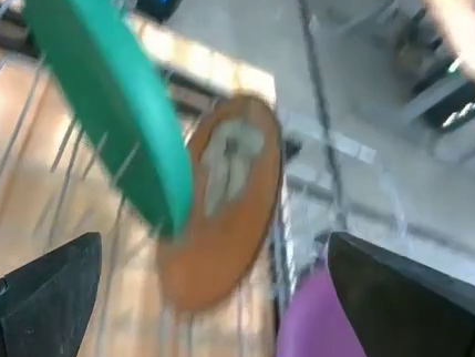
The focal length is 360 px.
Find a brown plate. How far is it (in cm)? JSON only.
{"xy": [206, 261], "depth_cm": 31.7}
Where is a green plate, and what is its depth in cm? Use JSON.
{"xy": [104, 73], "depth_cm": 20.1}
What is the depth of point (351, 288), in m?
0.094
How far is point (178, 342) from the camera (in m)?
0.393
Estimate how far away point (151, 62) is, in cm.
20.8
